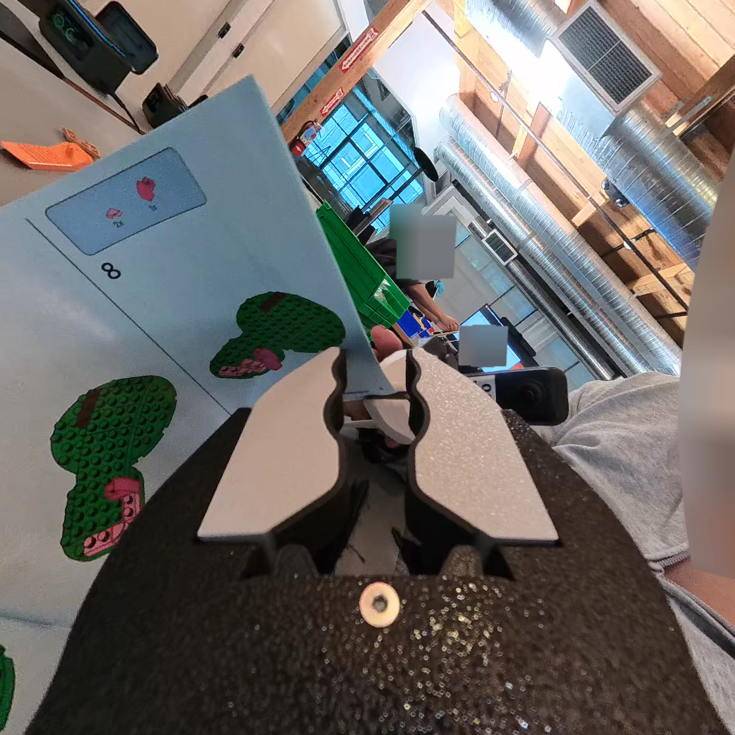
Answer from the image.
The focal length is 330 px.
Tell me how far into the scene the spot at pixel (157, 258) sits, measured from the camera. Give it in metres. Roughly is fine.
0.12 metres
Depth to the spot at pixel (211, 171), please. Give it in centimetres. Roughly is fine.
11 centimetres
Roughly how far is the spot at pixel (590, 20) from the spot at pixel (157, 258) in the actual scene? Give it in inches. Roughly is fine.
131 inches
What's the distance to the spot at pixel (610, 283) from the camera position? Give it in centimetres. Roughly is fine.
433 centimetres
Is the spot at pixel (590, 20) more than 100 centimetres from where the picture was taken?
yep
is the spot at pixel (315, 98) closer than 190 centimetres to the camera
nope
